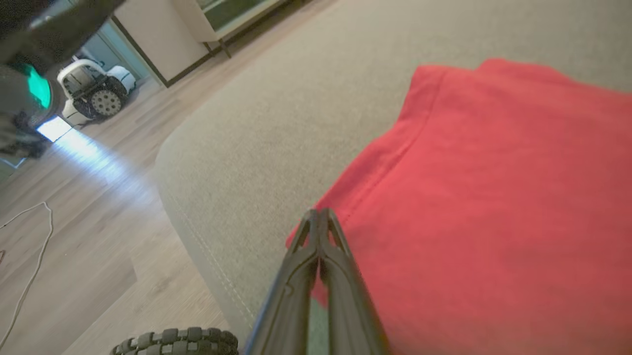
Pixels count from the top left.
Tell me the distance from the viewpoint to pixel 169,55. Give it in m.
The depth is 1.876 m.
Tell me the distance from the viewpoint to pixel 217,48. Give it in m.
The depth is 1.964 m.
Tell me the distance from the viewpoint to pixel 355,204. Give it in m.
The depth is 0.117 m.
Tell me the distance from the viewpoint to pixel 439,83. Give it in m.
The depth is 0.128 m.
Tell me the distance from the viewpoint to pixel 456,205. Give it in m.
The depth is 0.099 m.
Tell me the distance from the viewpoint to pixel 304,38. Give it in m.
The depth is 0.408 m.
